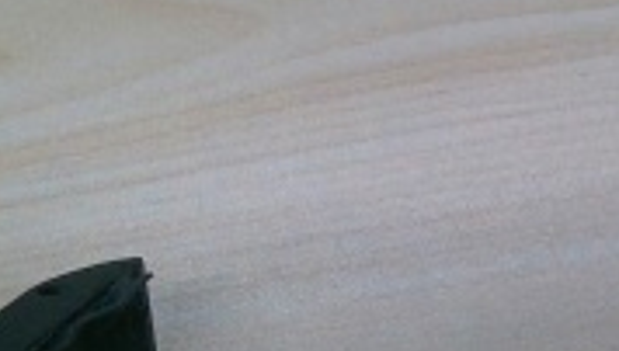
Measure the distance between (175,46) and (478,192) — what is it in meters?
0.058

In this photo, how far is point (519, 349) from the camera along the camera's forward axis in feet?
0.327

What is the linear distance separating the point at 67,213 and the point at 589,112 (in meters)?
0.082

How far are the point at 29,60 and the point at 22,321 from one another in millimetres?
73

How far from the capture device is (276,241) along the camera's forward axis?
0.114 m

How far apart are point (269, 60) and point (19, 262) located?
50mm

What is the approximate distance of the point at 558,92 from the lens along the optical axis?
120mm

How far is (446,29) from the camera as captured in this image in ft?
0.425

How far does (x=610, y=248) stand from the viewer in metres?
0.105

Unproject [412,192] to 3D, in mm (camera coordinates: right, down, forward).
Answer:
(16, 3, 115)

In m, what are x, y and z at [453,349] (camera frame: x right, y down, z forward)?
(0.020, 0.024, 0.101)

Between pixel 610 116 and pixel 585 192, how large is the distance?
1.5 centimetres

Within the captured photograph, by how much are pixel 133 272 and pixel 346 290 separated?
33 mm

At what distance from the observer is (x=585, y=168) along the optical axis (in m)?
0.112

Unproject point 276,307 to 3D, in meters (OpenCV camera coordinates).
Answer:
(-0.004, 0.019, 0.109)

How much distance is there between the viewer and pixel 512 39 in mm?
126

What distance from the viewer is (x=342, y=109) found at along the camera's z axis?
0.125m

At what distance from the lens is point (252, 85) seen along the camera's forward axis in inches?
5.10
